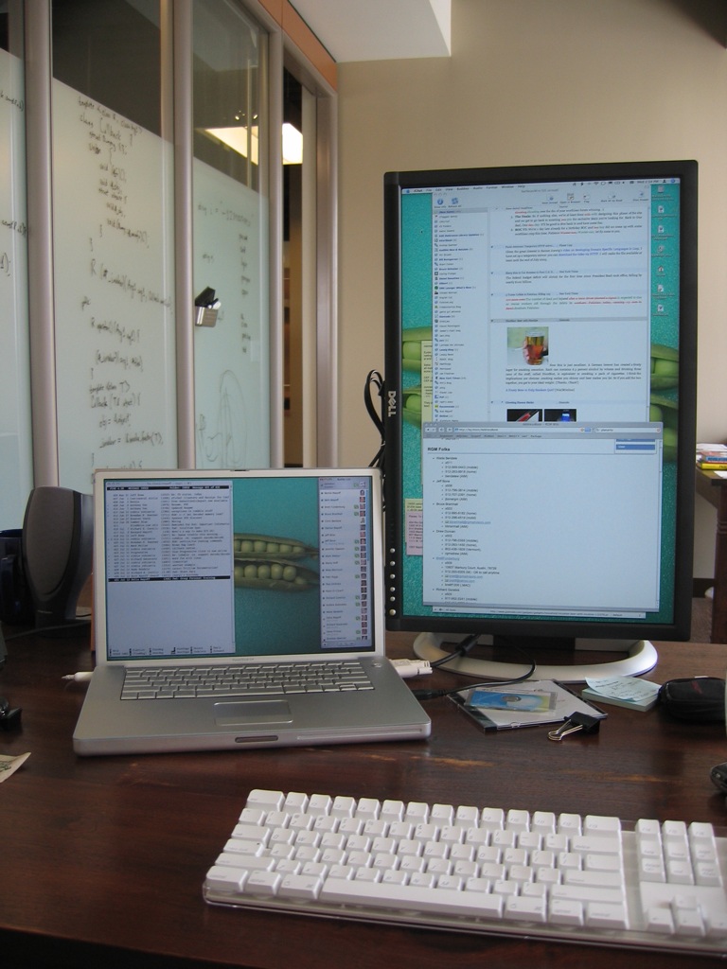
Let me check the distance from the lcd monitor at [542, 409] to the power cord at [470, 686]. (in m)
approx. 0.34 m
Depth estimate for the lcd monitor at [542, 409], please. (in m)
approx. 1.59 m
Find the depth of the laptop at [239, 613]. (in m)
approx. 1.54 m
